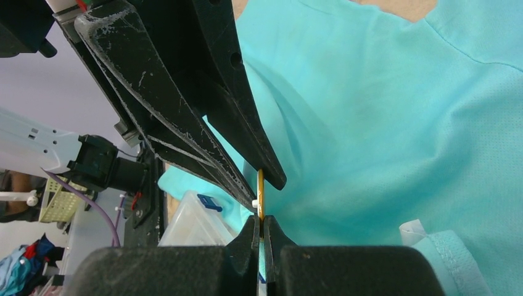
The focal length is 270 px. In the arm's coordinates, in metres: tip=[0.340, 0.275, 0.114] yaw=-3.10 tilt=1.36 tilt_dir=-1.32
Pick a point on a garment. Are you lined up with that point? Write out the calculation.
Garment: at (387, 94)
Where the gripper would land if lowered straight down: (348, 243)
Offset right in the image: about 0.060 m
Offset up in the image: about 0.115 m
Image right, in the arm's axes = (cos(yaw), sin(yaw)) = (cos(-3.10), sin(-3.10)) = (-0.999, -0.042)
Image up, in the arm's axes = (-sin(yaw), cos(yaw)) = (0.042, -0.999)
Move = offset right * image right + offset up * image up = 0.060 * (-0.999, -0.042) + 0.115 * (0.042, -0.999) = (-0.055, -0.117) m
New position = tip + move = (0.340, 0.275) + (-0.055, -0.117) = (0.285, 0.158) m
Length of the move = sqrt((-0.055)^2 + (-0.117)^2) = 0.129 m
Lined up (within 0.02 m)? 0.129 >= 0.02, so no
